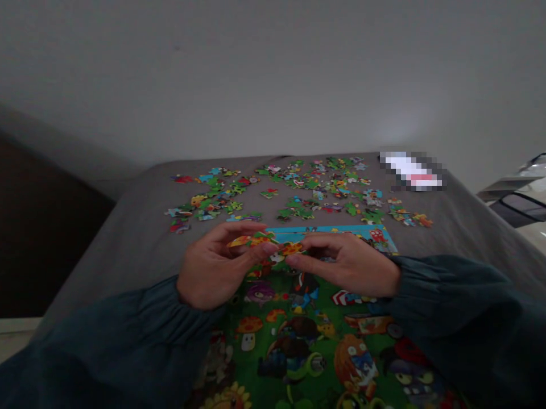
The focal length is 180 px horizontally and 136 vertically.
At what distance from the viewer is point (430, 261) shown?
176 millimetres

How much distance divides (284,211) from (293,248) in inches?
5.82

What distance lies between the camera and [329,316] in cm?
21.1

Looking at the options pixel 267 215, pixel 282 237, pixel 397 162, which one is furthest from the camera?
pixel 397 162

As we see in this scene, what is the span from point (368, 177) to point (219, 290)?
0.395 metres

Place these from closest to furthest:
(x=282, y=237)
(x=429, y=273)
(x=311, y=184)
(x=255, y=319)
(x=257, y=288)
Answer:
(x=429, y=273)
(x=255, y=319)
(x=257, y=288)
(x=282, y=237)
(x=311, y=184)

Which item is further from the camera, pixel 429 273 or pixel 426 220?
pixel 426 220

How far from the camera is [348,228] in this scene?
0.302 meters

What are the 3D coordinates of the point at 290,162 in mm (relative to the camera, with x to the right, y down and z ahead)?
(44, -136, 440)

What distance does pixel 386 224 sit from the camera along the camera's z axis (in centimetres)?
30.2

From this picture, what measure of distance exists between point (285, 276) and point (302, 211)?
0.482 feet

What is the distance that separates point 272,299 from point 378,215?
251 millimetres

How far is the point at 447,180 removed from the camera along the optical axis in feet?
1.174

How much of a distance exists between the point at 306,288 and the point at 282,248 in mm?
101

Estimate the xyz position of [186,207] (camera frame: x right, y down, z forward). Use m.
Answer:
(-0.154, 0.007, 0.356)

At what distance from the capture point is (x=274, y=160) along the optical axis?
44.6cm

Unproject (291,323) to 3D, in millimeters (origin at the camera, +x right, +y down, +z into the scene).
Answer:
(22, 184, 210)

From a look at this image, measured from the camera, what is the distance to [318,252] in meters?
0.232

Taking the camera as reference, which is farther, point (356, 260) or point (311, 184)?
point (311, 184)

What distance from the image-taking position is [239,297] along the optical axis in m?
0.237

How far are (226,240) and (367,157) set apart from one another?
426mm

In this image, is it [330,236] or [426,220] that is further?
[426,220]

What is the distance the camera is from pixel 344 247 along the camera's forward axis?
0.175 m
